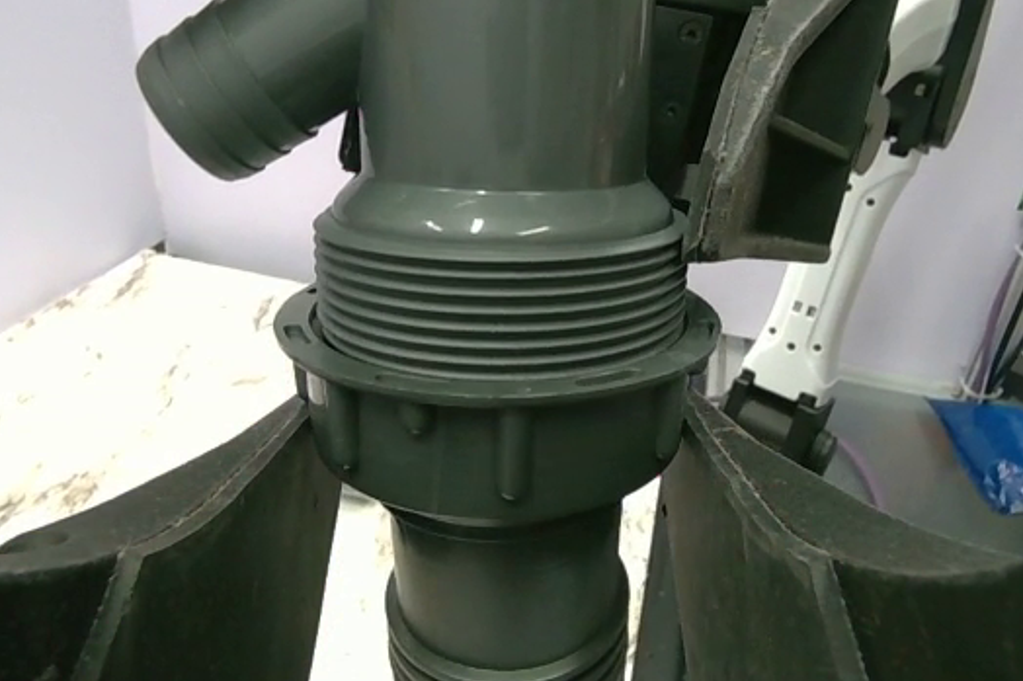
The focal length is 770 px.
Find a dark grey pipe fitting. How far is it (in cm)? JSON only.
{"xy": [243, 82], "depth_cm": 10.6}
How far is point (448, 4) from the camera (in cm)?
9.6
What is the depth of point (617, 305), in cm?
10.0
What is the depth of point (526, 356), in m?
0.10
